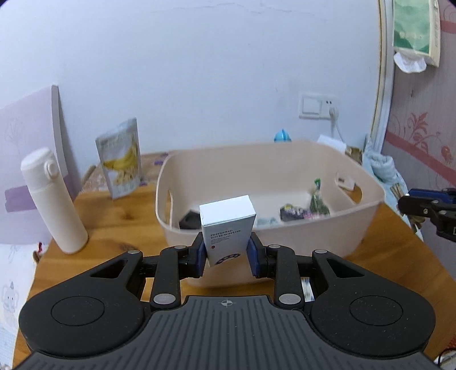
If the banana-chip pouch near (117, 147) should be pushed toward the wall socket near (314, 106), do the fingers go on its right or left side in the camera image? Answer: left
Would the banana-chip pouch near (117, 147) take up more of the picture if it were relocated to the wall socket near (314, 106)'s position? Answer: no
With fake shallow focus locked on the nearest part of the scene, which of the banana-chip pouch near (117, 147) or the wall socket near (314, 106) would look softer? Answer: the wall socket
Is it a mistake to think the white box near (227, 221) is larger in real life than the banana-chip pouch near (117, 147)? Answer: yes
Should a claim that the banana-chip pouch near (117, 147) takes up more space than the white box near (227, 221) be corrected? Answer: no
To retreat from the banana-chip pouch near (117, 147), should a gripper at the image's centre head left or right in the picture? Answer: right
